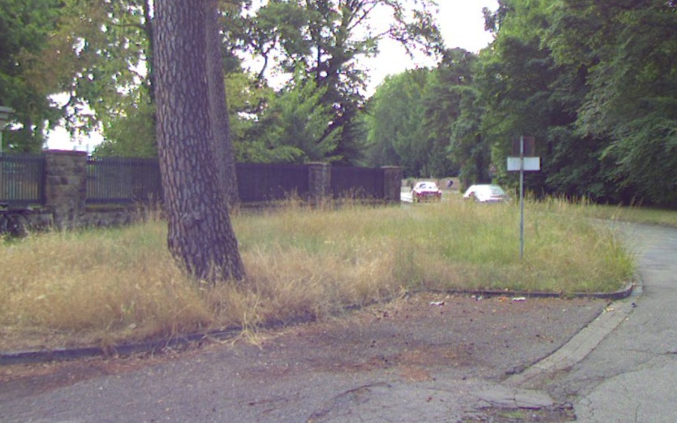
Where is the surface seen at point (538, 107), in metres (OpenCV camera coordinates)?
(13.62, -6.91, 56.32)

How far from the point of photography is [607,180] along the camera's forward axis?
172 feet

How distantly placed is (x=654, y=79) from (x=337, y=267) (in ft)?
115

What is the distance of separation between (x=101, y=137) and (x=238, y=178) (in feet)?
16.7

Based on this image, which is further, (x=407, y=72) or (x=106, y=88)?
(x=407, y=72)

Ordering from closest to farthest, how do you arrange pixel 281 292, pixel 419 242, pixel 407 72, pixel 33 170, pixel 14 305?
pixel 14 305, pixel 281 292, pixel 419 242, pixel 33 170, pixel 407 72

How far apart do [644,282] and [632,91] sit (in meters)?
30.7

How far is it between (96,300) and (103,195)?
14.7 meters

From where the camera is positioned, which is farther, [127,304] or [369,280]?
[369,280]

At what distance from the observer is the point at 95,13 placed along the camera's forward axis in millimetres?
25392

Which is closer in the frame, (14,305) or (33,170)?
(14,305)

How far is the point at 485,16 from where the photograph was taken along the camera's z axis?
66.6 metres

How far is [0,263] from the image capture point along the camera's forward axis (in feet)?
33.4

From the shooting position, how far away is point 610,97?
138 ft

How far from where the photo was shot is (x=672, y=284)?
43.9 feet

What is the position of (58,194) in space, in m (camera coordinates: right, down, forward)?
(-7.19, -0.42, 20.20)

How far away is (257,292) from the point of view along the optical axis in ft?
29.1

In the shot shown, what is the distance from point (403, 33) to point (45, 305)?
58552 millimetres

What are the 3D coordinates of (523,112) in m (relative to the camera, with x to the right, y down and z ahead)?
(11.75, -6.13, 52.52)

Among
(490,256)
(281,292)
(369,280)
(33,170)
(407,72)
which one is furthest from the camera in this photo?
(407,72)

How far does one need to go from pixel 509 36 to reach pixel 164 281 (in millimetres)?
45962

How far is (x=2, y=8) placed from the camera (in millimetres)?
31741

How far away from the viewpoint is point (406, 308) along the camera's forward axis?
9.88 meters
